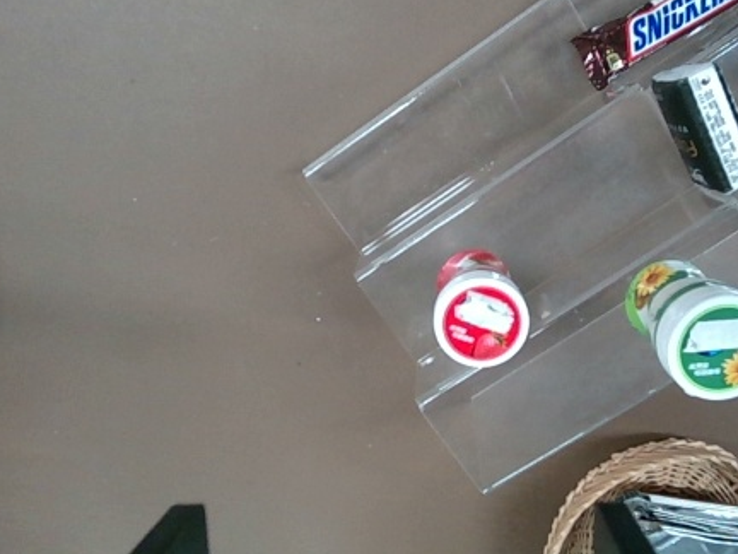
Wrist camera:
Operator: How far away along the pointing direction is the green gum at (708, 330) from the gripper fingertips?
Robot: 16.2 cm
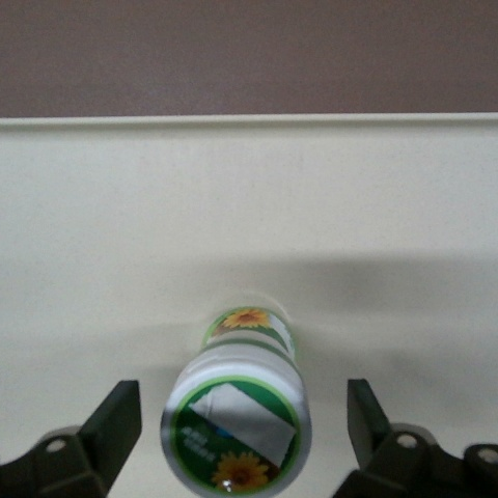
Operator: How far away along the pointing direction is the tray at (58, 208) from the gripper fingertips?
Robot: 7.0 cm
